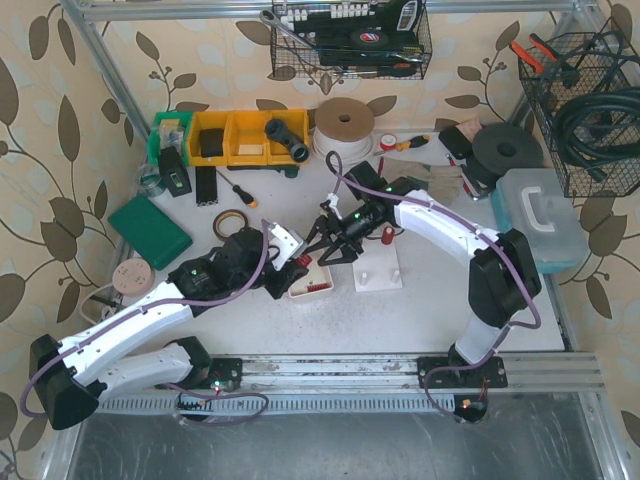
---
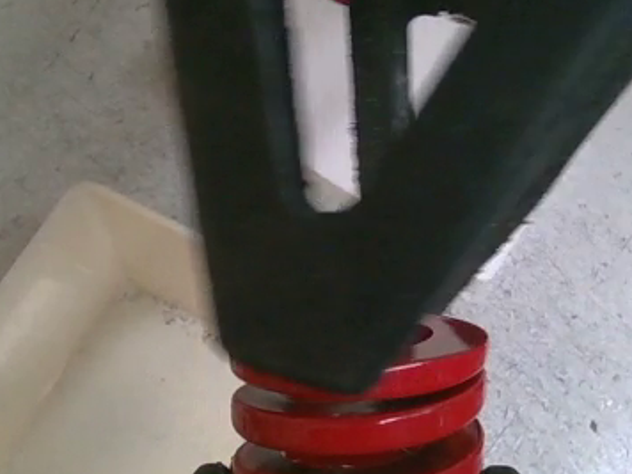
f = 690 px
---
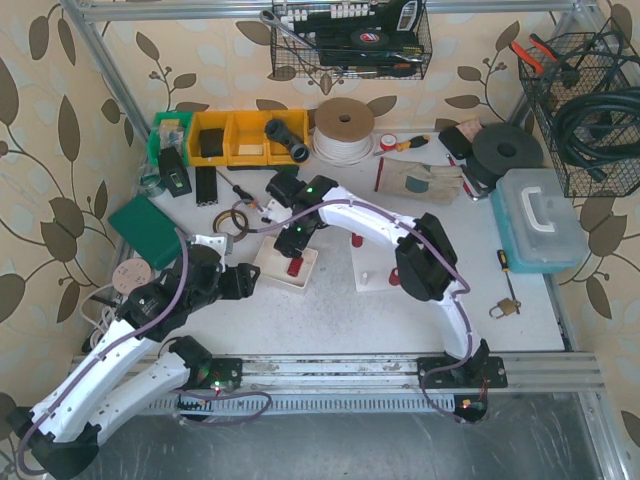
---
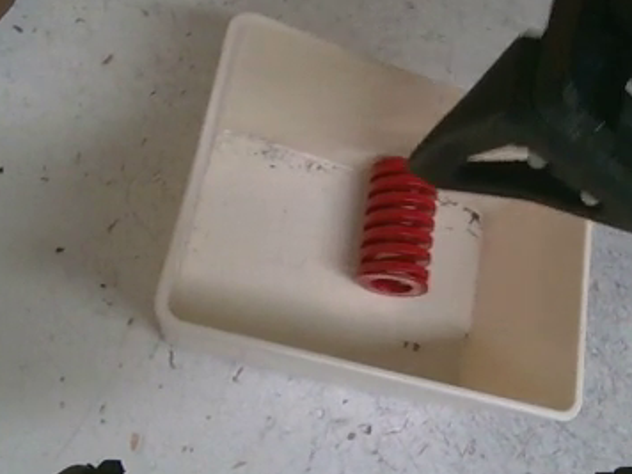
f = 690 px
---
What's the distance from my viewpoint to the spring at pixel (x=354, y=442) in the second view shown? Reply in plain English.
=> The camera is 7.4 cm from the spring at pixel (x=354, y=442) in the second view shown.
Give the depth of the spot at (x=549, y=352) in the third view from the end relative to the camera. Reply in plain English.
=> Close to 29.4 cm.
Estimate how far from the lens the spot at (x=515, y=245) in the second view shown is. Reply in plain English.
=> I'd estimate 31.5 cm.
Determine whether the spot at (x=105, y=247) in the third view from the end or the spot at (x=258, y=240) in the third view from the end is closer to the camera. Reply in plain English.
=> The spot at (x=258, y=240) in the third view from the end sits closer.
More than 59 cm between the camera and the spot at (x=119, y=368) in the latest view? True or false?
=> false
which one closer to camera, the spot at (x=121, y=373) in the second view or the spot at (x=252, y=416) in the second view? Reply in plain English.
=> That's the spot at (x=252, y=416) in the second view.
